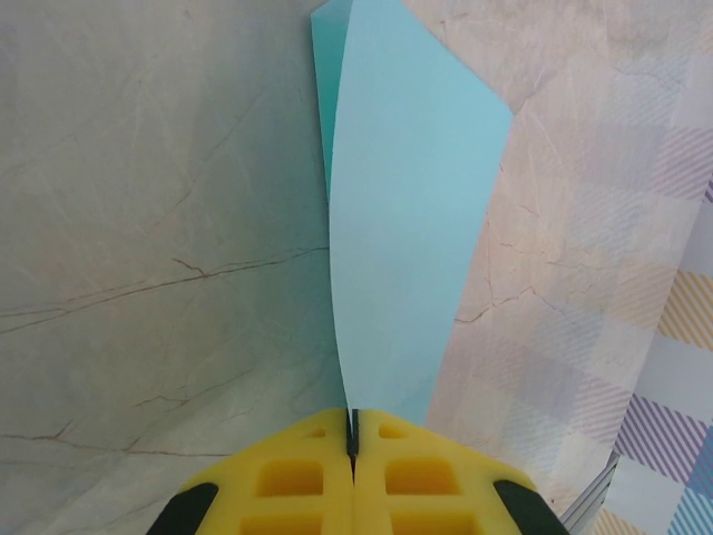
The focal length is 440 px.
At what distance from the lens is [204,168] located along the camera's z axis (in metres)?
0.085

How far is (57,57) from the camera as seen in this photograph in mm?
64

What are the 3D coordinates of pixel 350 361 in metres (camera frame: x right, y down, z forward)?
(0.000, 0.028, 0.131)

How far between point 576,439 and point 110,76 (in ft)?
1.424

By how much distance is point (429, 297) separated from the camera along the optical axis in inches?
5.89

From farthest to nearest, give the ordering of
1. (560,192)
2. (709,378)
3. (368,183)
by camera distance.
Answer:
(709,378), (560,192), (368,183)

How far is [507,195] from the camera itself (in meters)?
0.171

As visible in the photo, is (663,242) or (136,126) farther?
(663,242)

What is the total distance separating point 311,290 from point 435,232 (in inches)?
1.94

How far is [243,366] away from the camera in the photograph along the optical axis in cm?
10.5

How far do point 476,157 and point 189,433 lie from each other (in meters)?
0.118

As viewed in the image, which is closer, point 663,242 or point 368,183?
point 368,183

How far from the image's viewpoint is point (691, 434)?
1.784ft

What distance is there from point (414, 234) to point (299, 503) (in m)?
0.091

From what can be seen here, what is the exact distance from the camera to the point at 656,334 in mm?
566

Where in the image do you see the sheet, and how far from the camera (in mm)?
(412, 201), 128 mm

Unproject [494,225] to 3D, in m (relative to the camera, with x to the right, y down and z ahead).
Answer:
(0.056, -0.017, 0.170)

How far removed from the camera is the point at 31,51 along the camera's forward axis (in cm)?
6.2
